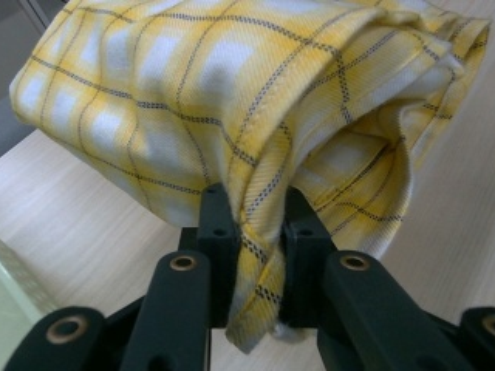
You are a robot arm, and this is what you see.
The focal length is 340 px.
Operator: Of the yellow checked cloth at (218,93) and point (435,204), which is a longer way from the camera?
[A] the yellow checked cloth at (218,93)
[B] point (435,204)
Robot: [B] point (435,204)
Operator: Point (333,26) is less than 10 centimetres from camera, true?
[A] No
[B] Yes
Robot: [B] Yes
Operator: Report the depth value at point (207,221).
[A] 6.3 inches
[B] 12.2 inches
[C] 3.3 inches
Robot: [C] 3.3 inches
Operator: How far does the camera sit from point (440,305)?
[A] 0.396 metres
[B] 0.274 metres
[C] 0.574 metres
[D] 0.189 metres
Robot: [D] 0.189 metres
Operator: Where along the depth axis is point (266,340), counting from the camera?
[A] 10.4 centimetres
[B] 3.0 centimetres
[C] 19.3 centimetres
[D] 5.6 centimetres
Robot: [C] 19.3 centimetres
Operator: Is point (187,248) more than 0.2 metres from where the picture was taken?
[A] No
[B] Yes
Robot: [A] No
